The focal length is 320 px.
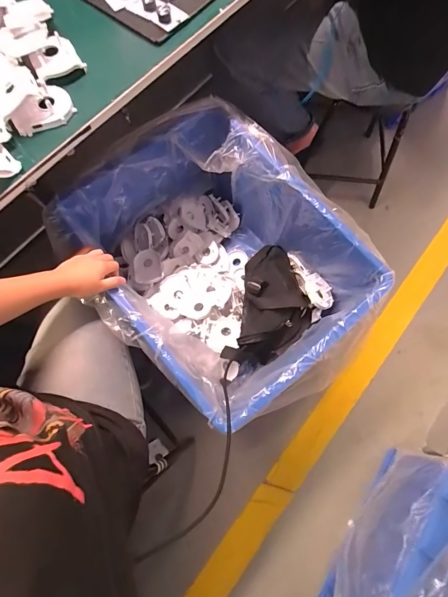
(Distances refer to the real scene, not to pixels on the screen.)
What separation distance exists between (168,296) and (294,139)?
2.182 ft

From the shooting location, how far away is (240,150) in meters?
0.648

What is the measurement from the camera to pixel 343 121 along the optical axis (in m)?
0.946

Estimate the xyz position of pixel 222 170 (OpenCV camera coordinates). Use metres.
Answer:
(-0.003, -0.276, 0.683)

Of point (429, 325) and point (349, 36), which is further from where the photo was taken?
point (429, 325)

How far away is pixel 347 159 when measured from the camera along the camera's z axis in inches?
41.17

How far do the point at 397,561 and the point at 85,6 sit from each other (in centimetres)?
120.5

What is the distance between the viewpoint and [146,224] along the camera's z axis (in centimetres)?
79.3

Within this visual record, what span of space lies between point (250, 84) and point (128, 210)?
0.448 metres

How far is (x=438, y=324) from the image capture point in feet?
3.682

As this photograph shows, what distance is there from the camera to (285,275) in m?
0.717

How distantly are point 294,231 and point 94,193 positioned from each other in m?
0.423

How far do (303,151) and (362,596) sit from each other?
120.7cm

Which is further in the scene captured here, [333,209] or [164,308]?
[164,308]

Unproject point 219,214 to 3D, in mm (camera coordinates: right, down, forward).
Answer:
(-12, -238, 894)

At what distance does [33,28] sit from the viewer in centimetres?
45.0

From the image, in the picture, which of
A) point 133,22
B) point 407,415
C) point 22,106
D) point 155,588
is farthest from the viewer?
point 407,415

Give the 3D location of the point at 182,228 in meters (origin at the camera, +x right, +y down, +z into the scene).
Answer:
(-0.106, -0.179, 0.802)

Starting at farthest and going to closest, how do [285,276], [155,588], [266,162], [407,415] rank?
1. [407,415]
2. [155,588]
3. [285,276]
4. [266,162]

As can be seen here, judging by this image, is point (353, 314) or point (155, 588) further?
point (155, 588)

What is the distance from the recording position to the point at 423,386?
42.17 inches

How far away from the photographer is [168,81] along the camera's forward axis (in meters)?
0.717

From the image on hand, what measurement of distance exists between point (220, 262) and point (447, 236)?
0.886 metres
